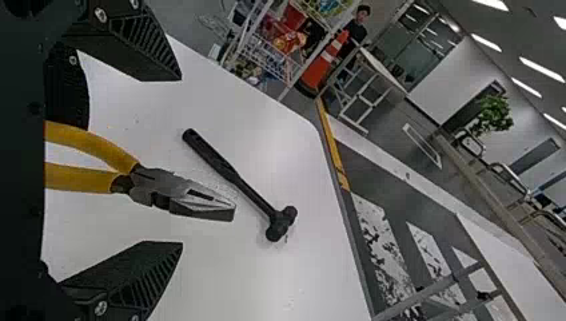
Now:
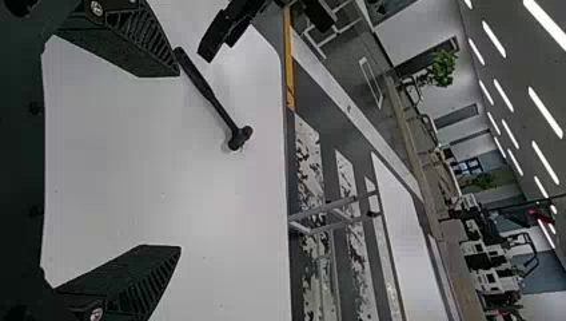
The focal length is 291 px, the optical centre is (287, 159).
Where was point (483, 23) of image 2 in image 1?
[522, 59]
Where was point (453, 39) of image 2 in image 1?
[494, 83]
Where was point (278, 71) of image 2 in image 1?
[317, 141]
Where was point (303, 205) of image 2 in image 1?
[389, 297]
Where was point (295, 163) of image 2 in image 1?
[366, 247]
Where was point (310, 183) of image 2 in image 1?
[389, 268]
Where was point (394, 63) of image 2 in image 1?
[439, 122]
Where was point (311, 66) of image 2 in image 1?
[356, 143]
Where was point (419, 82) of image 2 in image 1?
[475, 132]
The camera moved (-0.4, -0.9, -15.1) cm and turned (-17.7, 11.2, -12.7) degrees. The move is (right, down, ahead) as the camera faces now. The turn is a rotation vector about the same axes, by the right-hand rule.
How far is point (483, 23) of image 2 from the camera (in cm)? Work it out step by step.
Same point in image 1: (522, 59)
Lens distortion: small
With the camera's turn undone = (522, 59) rotated by (17.7, -11.2, 12.7) degrees = (487, 19)
Disparity in x = 487 - 483 = 4 px, too small to triangulate
Depth ≈ 686.9 cm
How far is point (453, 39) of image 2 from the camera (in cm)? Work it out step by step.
Same point in image 1: (494, 83)
Lens distortion: small
With the camera's turn undone = (494, 83) rotated by (17.7, -11.2, 12.7) degrees = (455, 36)
Disparity in y = 36 - 39 = -3 px, too small to triangulate
Depth ≈ 808.4 cm
